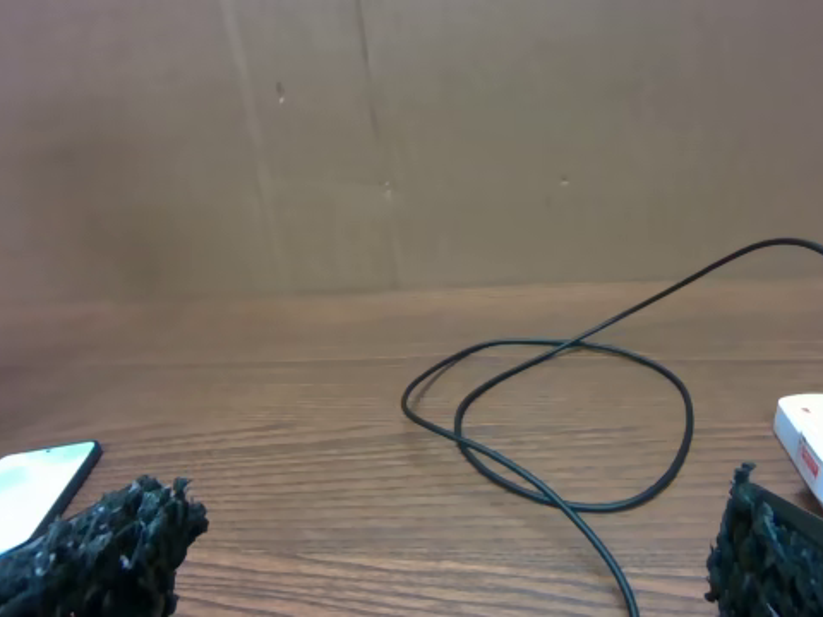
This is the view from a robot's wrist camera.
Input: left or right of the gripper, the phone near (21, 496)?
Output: Should be left.
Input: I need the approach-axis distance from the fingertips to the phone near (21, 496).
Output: That'd be 21.3 cm.
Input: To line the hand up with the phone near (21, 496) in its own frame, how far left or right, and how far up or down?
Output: You'd move 29.7 cm left and 20.2 cm down.
